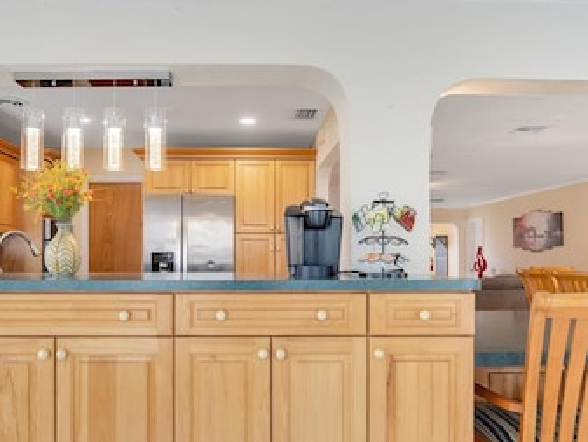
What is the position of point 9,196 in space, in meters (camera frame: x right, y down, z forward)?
(-2.57, -0.21, 4.98)

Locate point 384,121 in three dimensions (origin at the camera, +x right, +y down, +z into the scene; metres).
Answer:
(0.39, -0.43, 2.53)

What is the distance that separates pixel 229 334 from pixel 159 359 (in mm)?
245

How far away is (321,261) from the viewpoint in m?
2.20

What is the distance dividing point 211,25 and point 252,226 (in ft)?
10.9

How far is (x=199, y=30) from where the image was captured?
2.52 m

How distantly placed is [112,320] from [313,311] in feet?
2.20

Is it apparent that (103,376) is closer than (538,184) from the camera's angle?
Yes

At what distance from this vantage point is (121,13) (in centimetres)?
250

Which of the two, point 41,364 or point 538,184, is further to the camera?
point 538,184

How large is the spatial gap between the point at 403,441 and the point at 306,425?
1.10 feet

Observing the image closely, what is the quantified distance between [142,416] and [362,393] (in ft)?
2.42

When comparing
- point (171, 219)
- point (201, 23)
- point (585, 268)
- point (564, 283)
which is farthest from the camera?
point (585, 268)

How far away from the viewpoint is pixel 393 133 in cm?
253

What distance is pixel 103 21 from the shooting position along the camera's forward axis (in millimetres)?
2491

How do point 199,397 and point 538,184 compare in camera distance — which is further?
point 538,184

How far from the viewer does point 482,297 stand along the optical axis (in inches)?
194

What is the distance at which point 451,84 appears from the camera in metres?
2.59

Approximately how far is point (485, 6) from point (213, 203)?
139 inches

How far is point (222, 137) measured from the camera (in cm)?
576

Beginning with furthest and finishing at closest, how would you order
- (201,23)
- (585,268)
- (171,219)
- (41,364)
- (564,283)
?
(585,268) > (171,219) > (564,283) > (201,23) > (41,364)

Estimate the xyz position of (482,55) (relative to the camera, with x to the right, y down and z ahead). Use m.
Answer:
(0.83, -0.73, 2.61)

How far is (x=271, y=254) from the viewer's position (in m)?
5.72
